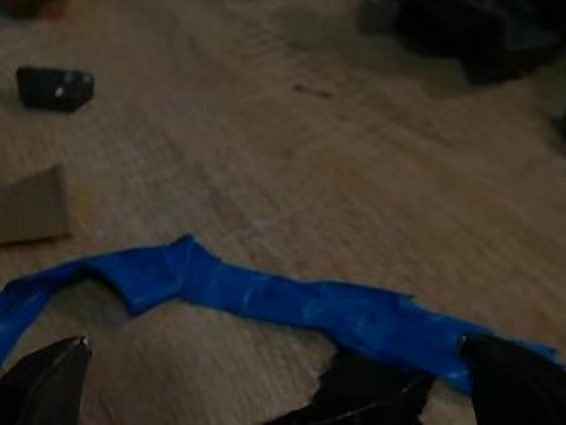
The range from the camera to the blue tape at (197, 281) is 0.212 metres.
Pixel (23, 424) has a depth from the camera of 0.073 metres.
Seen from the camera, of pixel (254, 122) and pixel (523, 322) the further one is pixel (254, 122).
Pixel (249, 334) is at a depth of 0.203 metres.
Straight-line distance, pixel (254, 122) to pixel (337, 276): 0.092 metres.
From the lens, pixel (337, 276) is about 0.227 metres away.
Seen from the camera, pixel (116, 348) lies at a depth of 0.191 metres.
